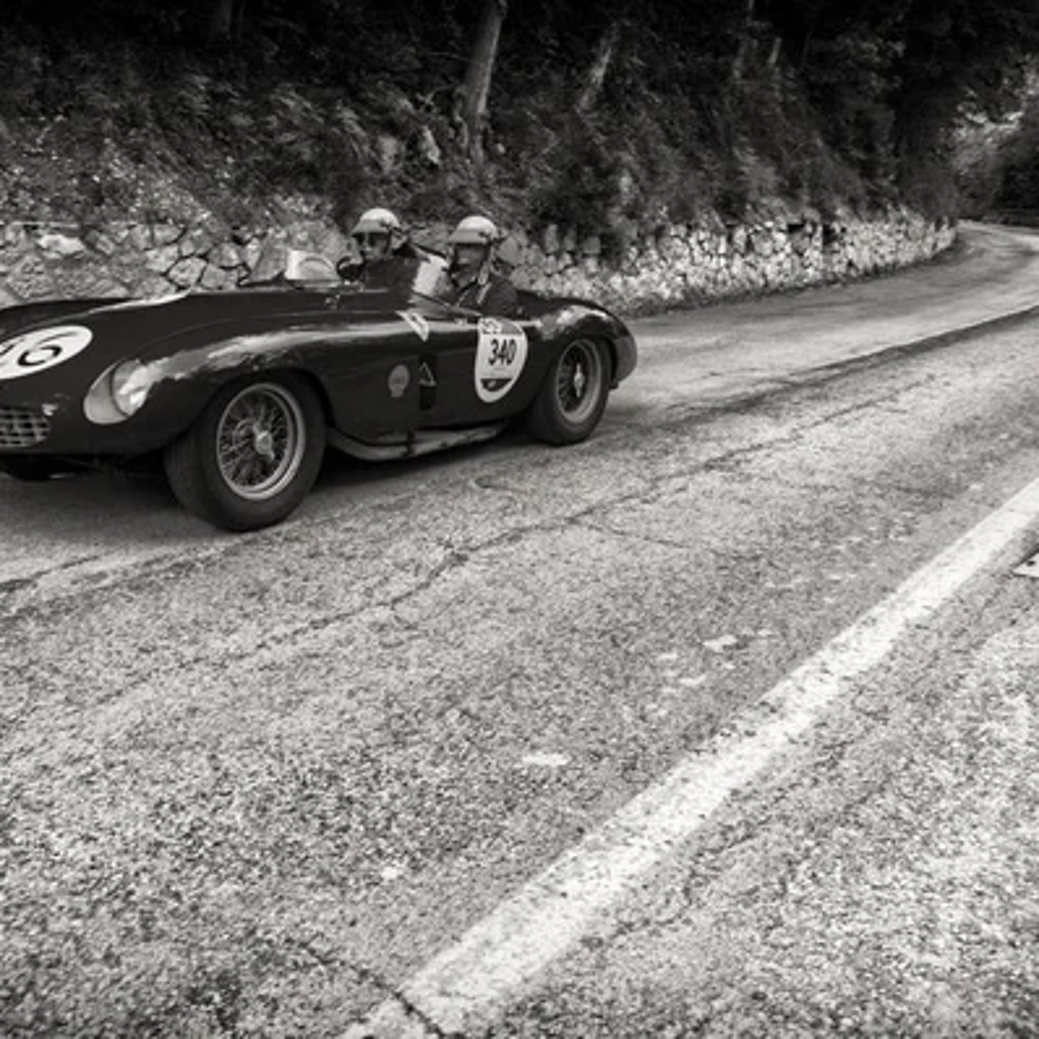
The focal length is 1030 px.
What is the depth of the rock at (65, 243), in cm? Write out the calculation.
Endpoints: (37, 245), (85, 245)
Actual size ≈ 36.5 cm
Size in pixels = 85 - 37 = 48 px
Depth = focal length × actual size / size in pixels = 1030 × 36.5 / 48 = 783.2 cm
